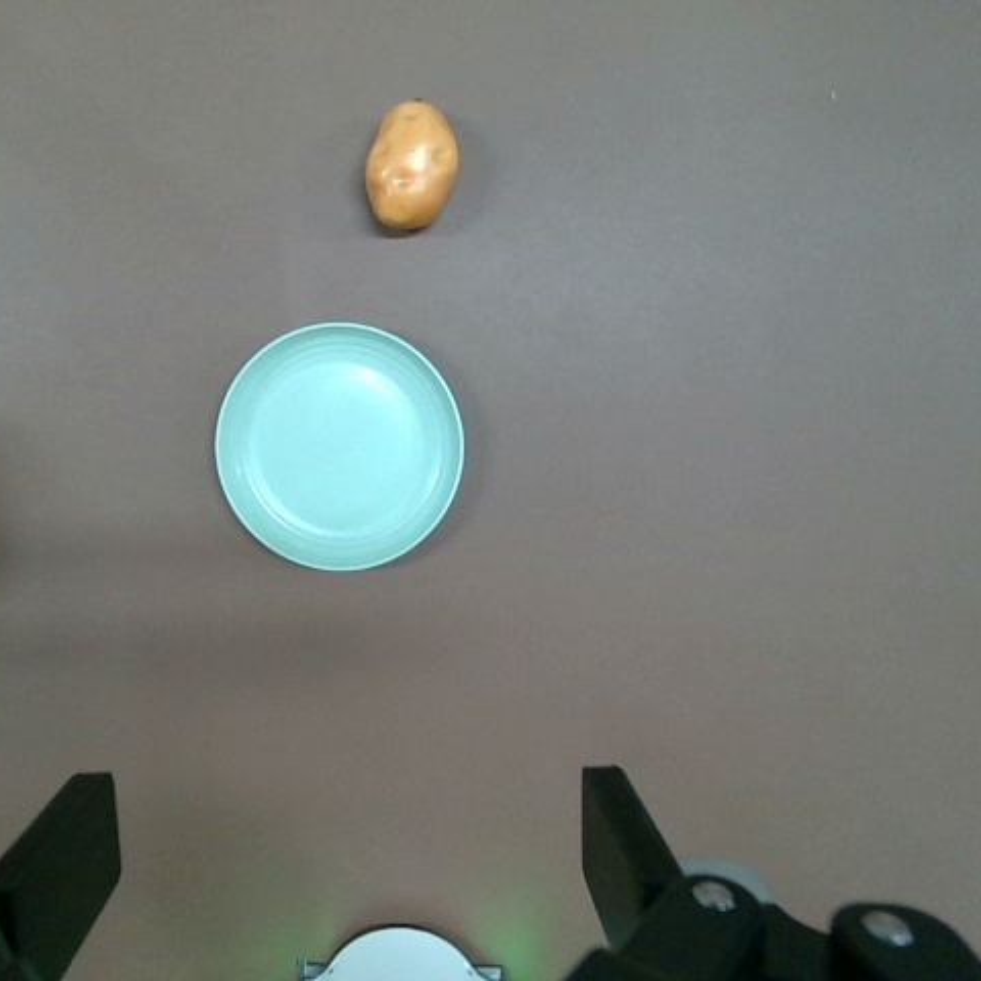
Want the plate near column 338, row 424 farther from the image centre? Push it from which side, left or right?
right
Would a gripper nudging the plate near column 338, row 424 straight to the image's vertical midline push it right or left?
right
